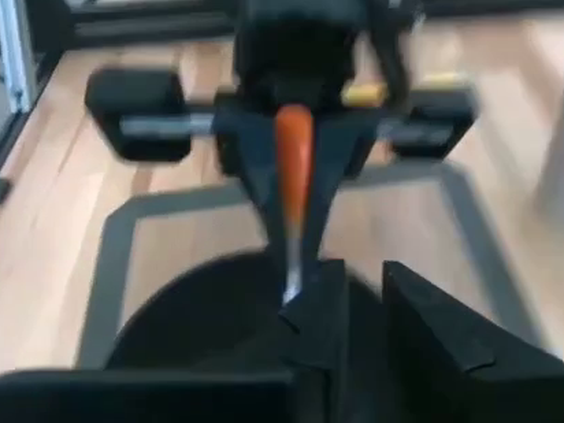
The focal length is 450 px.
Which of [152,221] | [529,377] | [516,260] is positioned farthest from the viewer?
[152,221]

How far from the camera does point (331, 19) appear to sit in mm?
185

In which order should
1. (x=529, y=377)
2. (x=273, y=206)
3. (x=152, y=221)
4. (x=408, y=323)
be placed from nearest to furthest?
(x=529, y=377) < (x=408, y=323) < (x=273, y=206) < (x=152, y=221)

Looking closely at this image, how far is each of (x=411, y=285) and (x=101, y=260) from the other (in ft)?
0.969

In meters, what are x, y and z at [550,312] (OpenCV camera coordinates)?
(0.172, 0.065, 0.269)

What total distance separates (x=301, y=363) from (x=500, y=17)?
549mm

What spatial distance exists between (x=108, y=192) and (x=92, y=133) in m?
0.083

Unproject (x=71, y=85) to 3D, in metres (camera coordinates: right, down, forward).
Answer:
(-0.218, -0.132, 0.481)

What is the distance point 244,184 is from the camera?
20.4 cm

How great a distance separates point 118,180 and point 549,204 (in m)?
0.343

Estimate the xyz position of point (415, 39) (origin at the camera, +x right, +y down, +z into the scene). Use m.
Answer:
(0.147, -0.190, 0.471)

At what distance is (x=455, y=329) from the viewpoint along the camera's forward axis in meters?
0.068

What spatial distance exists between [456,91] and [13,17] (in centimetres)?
43.9

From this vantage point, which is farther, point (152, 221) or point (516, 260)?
point (152, 221)

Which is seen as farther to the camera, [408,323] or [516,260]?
[516,260]

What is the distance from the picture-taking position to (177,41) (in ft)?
1.688

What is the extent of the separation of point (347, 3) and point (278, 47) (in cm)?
3.5

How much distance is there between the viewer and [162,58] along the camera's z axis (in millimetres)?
497

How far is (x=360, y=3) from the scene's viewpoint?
0.186m

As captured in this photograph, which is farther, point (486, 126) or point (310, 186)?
point (486, 126)

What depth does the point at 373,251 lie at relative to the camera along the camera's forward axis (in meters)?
0.314

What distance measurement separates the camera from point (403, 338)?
85 mm

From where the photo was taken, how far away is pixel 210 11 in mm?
519
